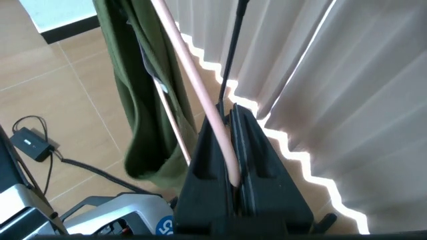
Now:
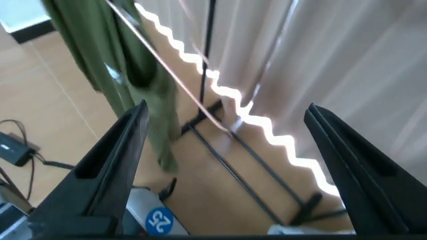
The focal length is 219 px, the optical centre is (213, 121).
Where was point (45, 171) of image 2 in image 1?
[62, 168]
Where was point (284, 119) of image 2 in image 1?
[302, 135]
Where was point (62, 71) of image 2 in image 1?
[85, 71]
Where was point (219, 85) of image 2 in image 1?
[236, 95]
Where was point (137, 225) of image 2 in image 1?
[147, 230]
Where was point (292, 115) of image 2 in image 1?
[310, 132]
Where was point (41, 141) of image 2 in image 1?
[60, 138]
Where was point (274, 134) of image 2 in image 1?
[290, 149]
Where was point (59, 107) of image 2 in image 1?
[80, 107]
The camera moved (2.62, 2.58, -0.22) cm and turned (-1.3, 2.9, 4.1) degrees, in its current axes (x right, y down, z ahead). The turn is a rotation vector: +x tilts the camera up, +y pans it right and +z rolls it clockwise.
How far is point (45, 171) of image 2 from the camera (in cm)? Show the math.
Match in image 1: (62, 168)
Lens distortion: small
Corrected for the turn = (62, 168) rotated by (1.3, -2.9, -4.1) degrees = (50, 176)
Shift in x = 50 - 45 = 5 px, too small to triangulate
Depth ≈ 105.6 cm
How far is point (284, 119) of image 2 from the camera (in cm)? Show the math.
Match in image 1: (302, 135)
Lens distortion: small
Corrected for the turn = (302, 135) rotated by (1.3, -2.9, -4.1) degrees = (290, 124)
Shift in x = 290 - 284 = 6 px, too small to triangulate
Depth ≈ 111.3 cm
